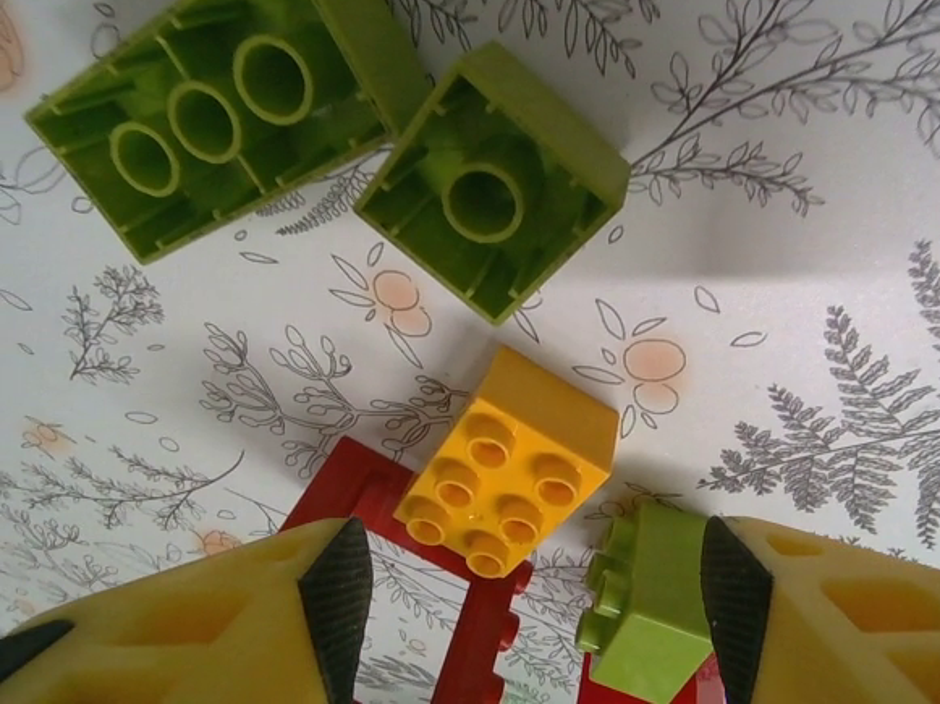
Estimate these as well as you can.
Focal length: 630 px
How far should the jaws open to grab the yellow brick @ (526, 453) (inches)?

Something like 1.2in.

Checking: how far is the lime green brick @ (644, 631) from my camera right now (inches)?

5.2in.

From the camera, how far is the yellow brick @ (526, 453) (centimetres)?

13.0cm or so.

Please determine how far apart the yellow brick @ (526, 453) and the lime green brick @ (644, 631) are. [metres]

Straight line: 0.046m.

